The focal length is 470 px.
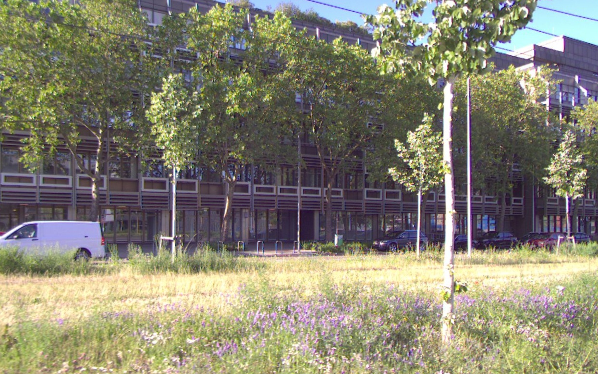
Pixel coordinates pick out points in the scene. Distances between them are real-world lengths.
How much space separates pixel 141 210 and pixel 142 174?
5053 mm

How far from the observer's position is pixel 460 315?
5.33m

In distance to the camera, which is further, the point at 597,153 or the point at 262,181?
the point at 597,153

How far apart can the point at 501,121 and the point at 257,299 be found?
177 feet

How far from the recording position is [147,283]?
9154 millimetres

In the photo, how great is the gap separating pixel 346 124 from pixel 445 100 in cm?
3003

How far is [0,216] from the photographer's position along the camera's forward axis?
52.3 m

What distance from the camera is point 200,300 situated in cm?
713

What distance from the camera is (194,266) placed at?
12.8 m

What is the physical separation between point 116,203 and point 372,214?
26078 mm

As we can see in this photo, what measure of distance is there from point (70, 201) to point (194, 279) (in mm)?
29985

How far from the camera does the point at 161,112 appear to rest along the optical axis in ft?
45.3

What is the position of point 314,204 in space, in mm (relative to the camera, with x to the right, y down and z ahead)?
(1399, 1679, 46015)

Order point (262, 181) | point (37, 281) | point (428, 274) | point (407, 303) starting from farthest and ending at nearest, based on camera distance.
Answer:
point (262, 181)
point (428, 274)
point (37, 281)
point (407, 303)

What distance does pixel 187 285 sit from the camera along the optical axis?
9.23 metres

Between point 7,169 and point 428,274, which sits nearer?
point 428,274

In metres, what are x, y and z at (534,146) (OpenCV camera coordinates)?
(21.86, -3.51, 46.66)

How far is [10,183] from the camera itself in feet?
109

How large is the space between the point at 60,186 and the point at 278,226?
80.6ft

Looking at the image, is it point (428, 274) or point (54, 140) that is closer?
point (428, 274)

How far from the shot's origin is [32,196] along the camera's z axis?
33.3 m

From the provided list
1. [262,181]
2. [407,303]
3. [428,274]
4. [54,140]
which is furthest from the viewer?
[262,181]

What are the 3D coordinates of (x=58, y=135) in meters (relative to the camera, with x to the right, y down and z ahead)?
(-18.60, -3.86, 35.37)
